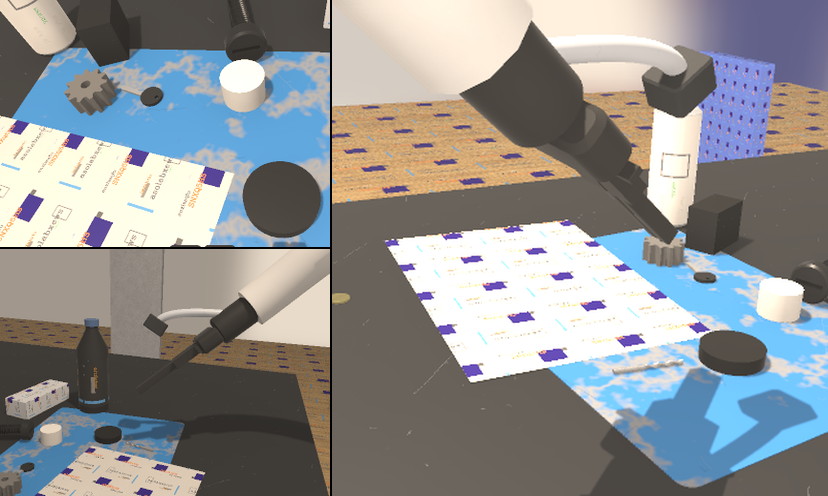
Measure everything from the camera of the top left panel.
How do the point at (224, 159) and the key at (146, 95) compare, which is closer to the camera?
The point at (224, 159) is nearer the lens.
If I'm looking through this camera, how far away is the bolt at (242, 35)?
It's 25.5 cm away.
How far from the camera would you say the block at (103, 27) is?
Maybe 30.7 cm.
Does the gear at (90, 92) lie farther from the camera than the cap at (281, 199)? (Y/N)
Y
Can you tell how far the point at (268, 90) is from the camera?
25.8 cm or so.
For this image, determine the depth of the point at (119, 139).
27.6 cm, roughly.
